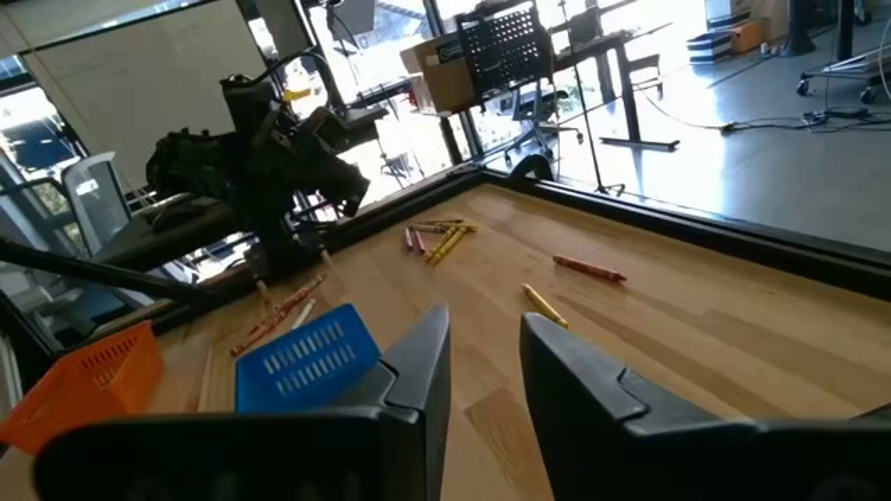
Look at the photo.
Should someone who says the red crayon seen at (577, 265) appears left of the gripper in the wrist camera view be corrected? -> Yes
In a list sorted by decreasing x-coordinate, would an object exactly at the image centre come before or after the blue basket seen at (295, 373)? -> Before
